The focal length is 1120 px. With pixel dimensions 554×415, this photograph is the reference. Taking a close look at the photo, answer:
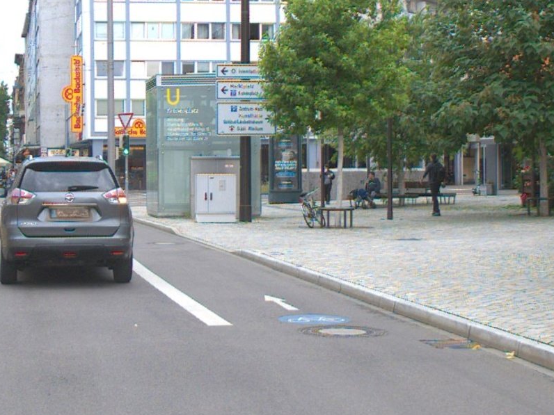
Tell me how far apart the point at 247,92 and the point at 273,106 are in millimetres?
871

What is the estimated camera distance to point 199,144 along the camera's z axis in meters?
36.0

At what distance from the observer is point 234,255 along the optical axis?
21155 mm

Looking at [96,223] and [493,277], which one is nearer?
[96,223]

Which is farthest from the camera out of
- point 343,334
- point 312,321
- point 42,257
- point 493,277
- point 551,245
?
point 551,245

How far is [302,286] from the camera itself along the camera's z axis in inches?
612

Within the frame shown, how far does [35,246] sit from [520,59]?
72.6ft

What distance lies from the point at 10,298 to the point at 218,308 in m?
2.81

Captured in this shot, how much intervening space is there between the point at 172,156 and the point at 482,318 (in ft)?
83.0

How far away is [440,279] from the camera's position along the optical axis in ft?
49.5

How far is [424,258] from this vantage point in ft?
62.5

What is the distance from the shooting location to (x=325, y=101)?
93.8 ft

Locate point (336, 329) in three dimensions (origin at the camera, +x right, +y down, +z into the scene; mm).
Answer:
(579, 1155, 11331)

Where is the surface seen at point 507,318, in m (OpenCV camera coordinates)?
(2.22, 1.02, 11.22)

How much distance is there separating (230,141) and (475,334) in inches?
1024

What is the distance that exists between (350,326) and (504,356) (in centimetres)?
220

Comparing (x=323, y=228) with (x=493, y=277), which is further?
(x=323, y=228)

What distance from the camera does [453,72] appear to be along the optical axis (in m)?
34.8

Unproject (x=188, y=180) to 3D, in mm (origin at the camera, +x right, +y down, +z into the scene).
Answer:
(-2847, -836, 35959)

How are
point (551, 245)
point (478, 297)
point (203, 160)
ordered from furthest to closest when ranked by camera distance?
point (203, 160)
point (551, 245)
point (478, 297)

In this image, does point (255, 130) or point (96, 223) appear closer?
point (96, 223)

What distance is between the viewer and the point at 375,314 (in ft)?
41.3

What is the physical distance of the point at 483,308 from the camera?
39.6ft
